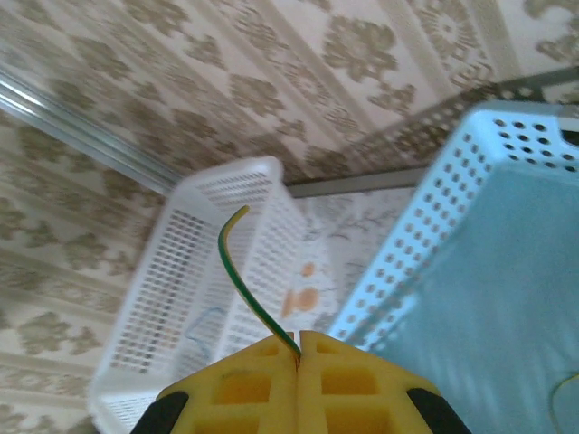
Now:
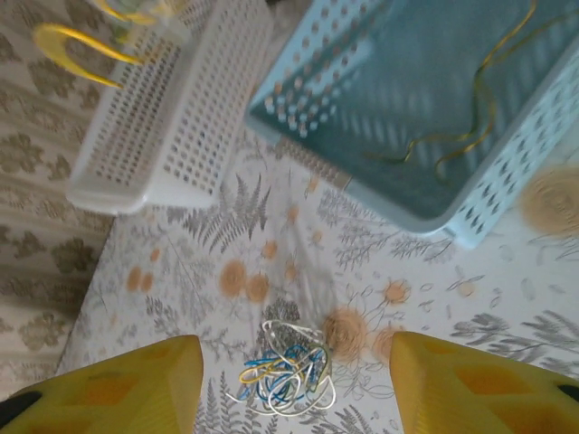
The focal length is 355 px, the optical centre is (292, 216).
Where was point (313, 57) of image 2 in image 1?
[359, 327]
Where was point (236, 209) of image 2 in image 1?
out of view
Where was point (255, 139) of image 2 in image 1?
hidden
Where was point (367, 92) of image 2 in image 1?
[417, 355]
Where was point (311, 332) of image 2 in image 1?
out of view
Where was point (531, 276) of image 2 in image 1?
out of view
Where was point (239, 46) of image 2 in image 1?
[274, 265]
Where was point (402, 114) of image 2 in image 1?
[461, 402]
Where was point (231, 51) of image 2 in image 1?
[266, 276]
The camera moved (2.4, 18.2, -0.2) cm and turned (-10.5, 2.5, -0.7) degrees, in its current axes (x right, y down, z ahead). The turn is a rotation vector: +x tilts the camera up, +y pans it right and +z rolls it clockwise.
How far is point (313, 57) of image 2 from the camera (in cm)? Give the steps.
Match in image 1: (359, 327)
Lens distortion: small
Without the rotation = (359, 327) rotated by (10.5, -2.5, 0.7) degrees = (340, 259)
Shift in y = 259 - 57 = 202 px
Pixels from centre = 259 - 216 = 43 px
Depth = (focal length * move down - pixels from centre * move ahead) / shift = (355 * 18.2 - 43 * (-0.2)) / 202 = (6461 - (-8.6)) / 202 = 6469.6 / 202 = 32.0 cm
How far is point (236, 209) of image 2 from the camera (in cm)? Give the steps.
Match in image 1: out of view, so can't triangulate
Depth ~ 41.0 cm
